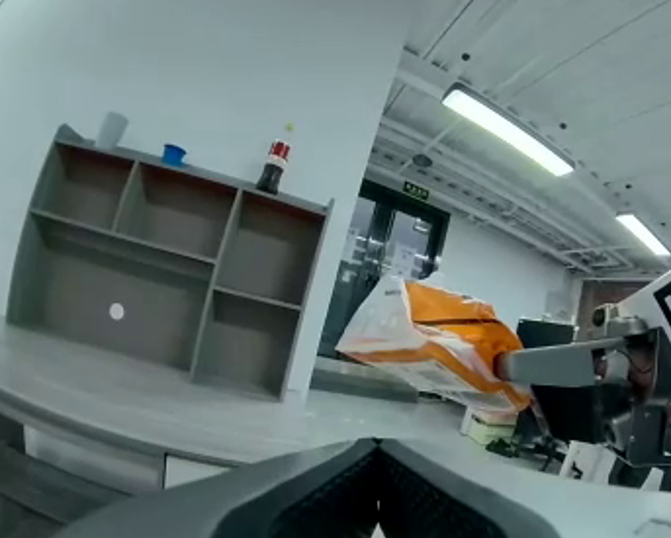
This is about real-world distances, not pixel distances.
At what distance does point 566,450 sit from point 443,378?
3.214m

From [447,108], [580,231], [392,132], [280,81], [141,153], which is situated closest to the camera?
[141,153]

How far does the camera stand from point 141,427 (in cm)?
47.7

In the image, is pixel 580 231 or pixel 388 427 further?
pixel 580 231

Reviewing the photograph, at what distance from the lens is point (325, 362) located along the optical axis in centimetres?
326.0

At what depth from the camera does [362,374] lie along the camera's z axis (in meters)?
3.260

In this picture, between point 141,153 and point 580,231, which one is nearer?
point 141,153

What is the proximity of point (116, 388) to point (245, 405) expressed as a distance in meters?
0.316

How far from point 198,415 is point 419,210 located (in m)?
3.793

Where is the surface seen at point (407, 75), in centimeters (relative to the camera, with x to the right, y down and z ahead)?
(48.3, -142.1, 192.9)

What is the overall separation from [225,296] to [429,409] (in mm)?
3131

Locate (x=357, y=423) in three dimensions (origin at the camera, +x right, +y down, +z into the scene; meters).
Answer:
(0.166, 1.377, 2.415)

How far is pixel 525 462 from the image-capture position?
6.591 ft

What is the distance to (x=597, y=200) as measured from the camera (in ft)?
7.684

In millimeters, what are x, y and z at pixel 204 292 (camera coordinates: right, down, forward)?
(-402, 67, 883)

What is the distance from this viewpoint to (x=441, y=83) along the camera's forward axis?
1984 mm

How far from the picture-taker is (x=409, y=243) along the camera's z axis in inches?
151.74

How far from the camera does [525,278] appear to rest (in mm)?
4069

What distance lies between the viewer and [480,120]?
1784 mm

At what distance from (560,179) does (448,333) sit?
138.66 inches

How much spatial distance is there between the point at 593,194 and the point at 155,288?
357.4 cm

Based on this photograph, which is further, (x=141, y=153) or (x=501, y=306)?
(x=501, y=306)

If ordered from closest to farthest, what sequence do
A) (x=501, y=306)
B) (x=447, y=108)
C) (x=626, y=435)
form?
(x=626, y=435) → (x=447, y=108) → (x=501, y=306)
